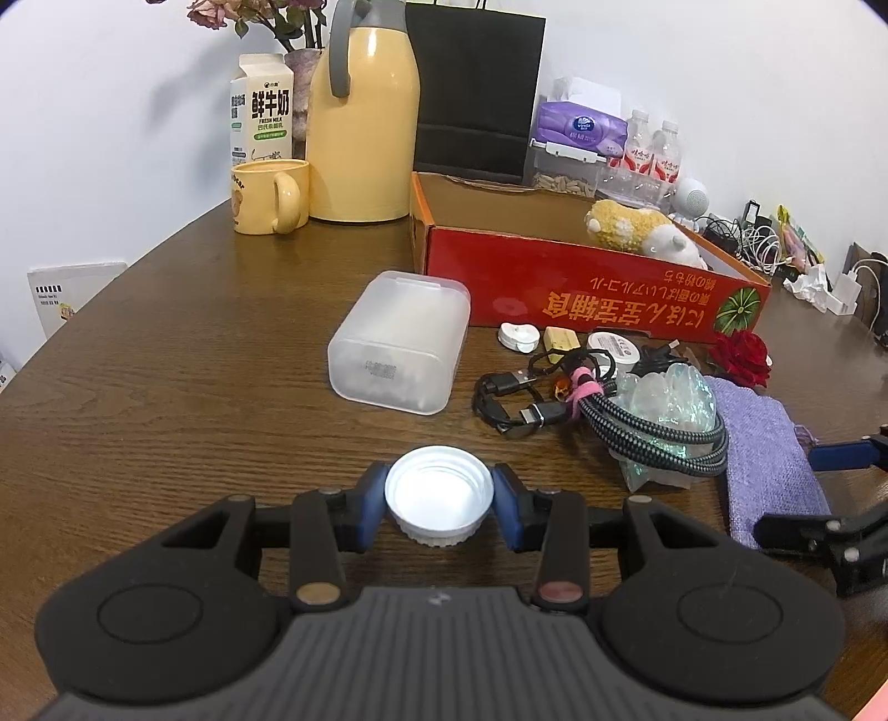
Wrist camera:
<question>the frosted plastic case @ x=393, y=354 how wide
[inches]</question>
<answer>about 2.4 inches</answer>
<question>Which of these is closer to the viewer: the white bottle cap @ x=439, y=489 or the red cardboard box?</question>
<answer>the white bottle cap</answer>
